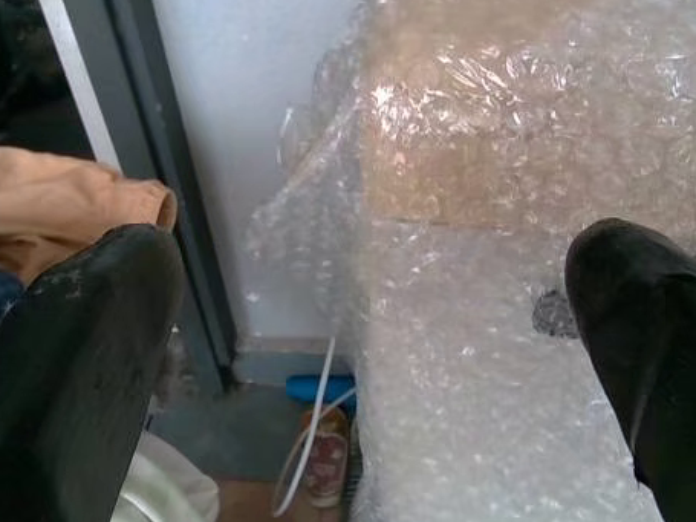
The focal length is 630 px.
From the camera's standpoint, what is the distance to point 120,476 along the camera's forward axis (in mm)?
79

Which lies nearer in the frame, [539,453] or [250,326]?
[539,453]

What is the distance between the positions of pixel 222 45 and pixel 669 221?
1.967 feet

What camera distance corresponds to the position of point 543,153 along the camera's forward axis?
0.17m

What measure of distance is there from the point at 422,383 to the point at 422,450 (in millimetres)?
38

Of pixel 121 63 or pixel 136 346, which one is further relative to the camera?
pixel 121 63

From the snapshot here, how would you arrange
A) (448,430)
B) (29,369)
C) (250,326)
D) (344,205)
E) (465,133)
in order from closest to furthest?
1. (29,369)
2. (465,133)
3. (344,205)
4. (448,430)
5. (250,326)

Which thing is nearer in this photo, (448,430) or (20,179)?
(448,430)

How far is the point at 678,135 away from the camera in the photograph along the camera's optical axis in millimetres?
155

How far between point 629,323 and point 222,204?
758 millimetres

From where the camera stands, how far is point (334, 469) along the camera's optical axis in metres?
0.87

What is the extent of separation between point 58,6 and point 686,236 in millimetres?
695

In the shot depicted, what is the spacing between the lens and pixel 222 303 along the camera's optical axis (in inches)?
34.15

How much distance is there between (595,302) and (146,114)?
0.69 metres

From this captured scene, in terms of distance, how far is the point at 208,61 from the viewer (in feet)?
2.26

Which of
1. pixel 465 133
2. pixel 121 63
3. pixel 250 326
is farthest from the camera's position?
pixel 250 326

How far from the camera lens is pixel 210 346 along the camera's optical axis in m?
0.88

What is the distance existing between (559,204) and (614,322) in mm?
92

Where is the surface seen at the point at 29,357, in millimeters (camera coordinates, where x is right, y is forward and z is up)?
(-32, 62, -10)

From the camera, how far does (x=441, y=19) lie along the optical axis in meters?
0.17

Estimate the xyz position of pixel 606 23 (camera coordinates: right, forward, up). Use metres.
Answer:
(0.066, 0.154, 0.060)

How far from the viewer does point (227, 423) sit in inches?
35.97

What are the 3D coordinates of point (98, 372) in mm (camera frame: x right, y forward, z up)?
(-28, 69, -12)
